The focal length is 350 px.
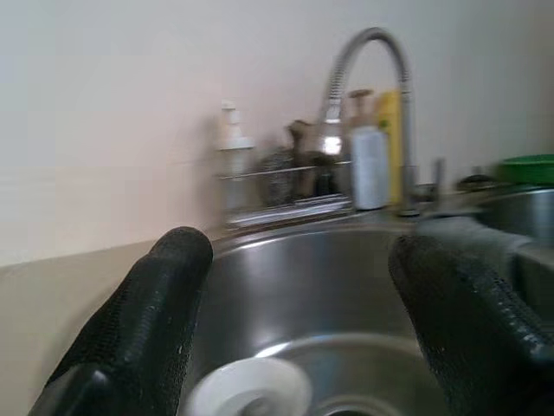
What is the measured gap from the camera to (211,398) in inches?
15.04

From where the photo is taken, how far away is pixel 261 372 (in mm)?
426

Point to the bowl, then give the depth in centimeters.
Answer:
(247, 386), 41.0 centimeters

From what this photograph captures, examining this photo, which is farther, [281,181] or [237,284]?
[281,181]

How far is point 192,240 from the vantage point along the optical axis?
0.311 feet

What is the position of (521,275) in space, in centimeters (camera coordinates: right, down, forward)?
(23.0, 6.4, 35.1)

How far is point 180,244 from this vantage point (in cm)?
8.9

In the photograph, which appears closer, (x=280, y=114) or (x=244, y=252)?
(x=244, y=252)

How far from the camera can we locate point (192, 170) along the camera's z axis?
0.557m

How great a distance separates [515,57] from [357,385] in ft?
2.549

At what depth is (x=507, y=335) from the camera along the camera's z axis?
62mm

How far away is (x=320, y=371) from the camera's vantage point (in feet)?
1.560

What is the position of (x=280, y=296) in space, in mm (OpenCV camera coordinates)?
(0, 121, 501)

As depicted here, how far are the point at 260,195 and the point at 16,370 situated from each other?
1.160 ft

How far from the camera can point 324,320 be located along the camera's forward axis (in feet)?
1.700

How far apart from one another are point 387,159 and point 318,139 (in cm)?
27.0

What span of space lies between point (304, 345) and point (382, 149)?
31.3cm

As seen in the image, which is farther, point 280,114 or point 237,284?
point 280,114
